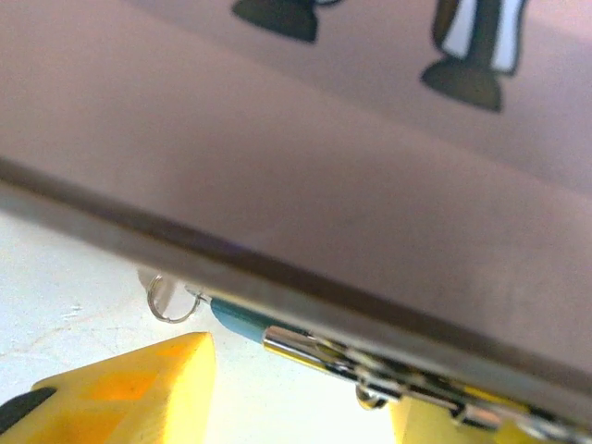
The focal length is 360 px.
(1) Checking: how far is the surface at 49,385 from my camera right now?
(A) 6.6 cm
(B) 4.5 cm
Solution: A
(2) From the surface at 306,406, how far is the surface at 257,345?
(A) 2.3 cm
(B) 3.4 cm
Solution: A
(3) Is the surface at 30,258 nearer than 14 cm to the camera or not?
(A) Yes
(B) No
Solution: A
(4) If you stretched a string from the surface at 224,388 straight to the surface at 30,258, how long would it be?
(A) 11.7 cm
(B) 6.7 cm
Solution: B
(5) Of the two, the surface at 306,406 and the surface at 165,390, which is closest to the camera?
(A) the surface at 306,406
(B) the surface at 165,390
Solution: B
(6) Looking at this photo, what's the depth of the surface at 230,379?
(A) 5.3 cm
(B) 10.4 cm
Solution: B
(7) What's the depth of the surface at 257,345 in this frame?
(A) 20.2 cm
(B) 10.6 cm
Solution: B
